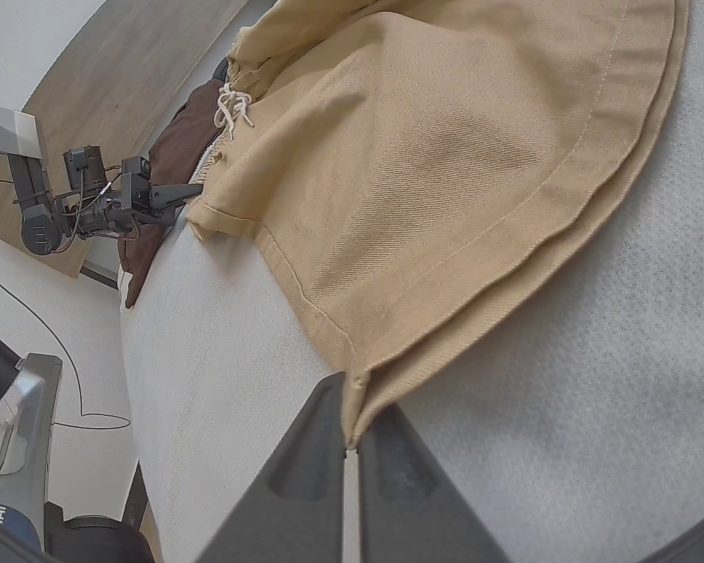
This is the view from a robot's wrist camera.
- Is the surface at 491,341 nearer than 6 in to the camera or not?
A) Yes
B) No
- A
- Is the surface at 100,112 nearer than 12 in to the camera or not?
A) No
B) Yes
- A
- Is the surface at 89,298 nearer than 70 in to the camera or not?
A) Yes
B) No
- A
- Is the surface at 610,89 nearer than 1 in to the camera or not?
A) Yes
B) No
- B
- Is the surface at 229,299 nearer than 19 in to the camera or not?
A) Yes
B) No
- A
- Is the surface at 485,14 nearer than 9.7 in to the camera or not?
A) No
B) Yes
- B
